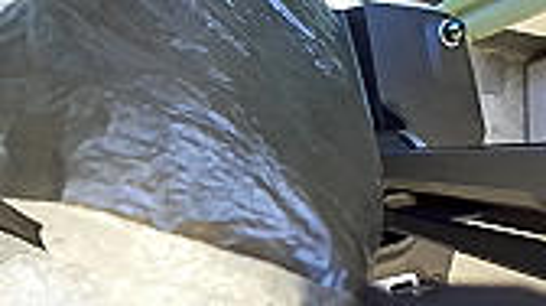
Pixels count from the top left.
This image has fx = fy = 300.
<question>camera to the spot at pixel <388, 271> distance pls</question>
<answer>It's 46.2 cm away.</answer>
<question>Need the closer of the spot at pixel <40, 53> and the spot at pixel <440, 99> to the camera.</question>
<answer>the spot at pixel <40, 53></answer>
<question>What's the distance to the spot at pixel <56, 167> from the camera position?</question>
<answer>Depth: 11.3 cm.</answer>
<question>I need to know: is the spot at pixel <505, 122> nearer the camera than the spot at pixel <372, 112> is? Return a boolean.</question>
<answer>False</answer>
<question>how far away is the spot at pixel <404, 122> from the camera in this shot</question>
<answer>Roughly 49.7 cm.</answer>
